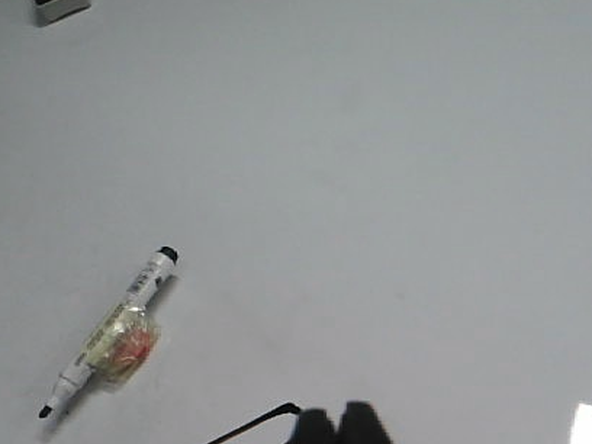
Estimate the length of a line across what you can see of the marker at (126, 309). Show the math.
Actual size ≈ 13.0 cm
Edge pixels: (42, 417), (173, 250)
Size in the image = √((173 - 42)² + (417 - 250)²) = 212 px
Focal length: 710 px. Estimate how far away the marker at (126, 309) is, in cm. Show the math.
Distance = focal length · actual size / size in the image = 710 · 13.0 / 212 = 43.5 cm
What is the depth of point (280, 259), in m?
0.48
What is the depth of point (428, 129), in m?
0.52
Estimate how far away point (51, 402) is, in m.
0.43
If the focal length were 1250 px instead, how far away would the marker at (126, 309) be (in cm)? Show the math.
Distance = focal length · actual size / size in the image = 1250 · 13.0 / 212 = 76.7 cm
